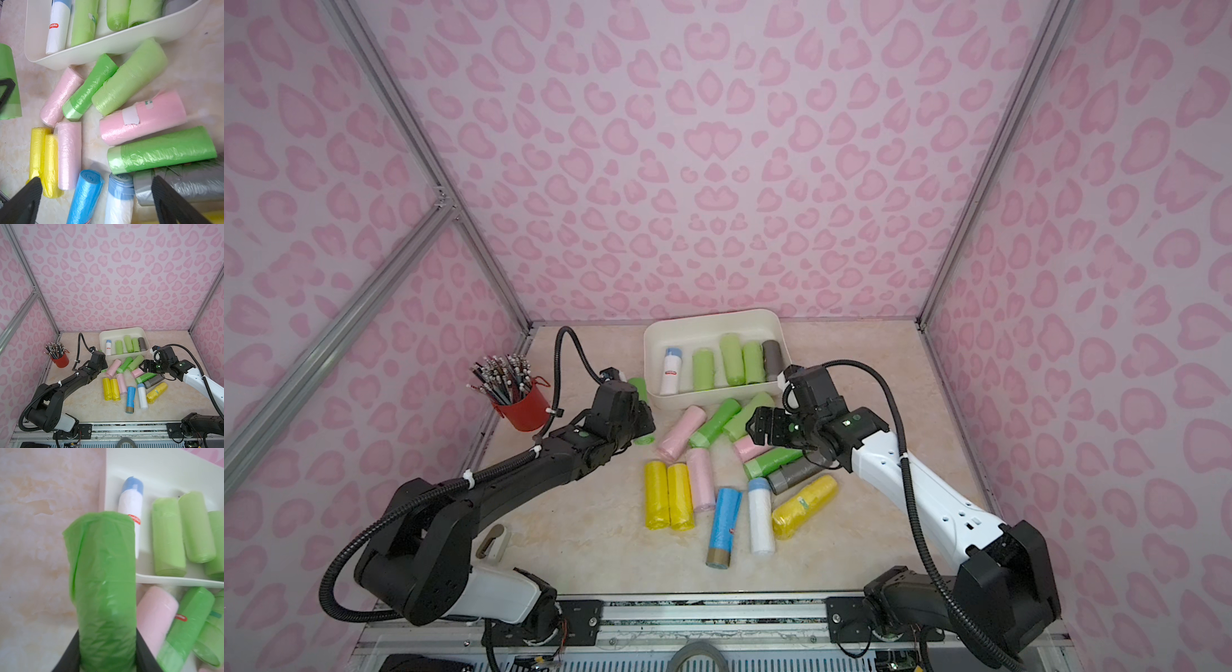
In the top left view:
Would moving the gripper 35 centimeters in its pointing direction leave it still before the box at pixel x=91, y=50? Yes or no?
No.
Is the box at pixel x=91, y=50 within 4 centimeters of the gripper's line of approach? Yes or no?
No.
